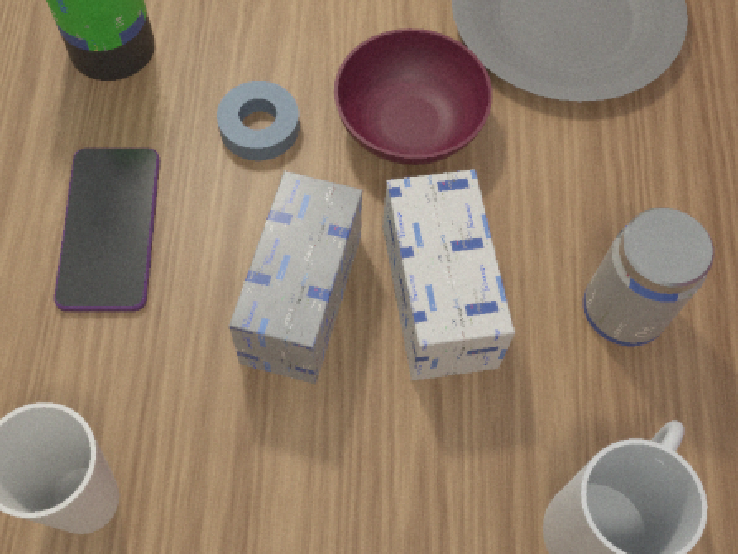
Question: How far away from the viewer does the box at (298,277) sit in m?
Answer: 0.633 m.

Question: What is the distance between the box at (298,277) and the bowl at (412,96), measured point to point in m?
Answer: 0.239 m.

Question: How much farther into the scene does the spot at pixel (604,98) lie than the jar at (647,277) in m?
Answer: 0.175 m.

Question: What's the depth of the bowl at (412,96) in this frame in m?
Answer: 0.792 m.

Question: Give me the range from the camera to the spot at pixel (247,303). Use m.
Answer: 0.623 m.

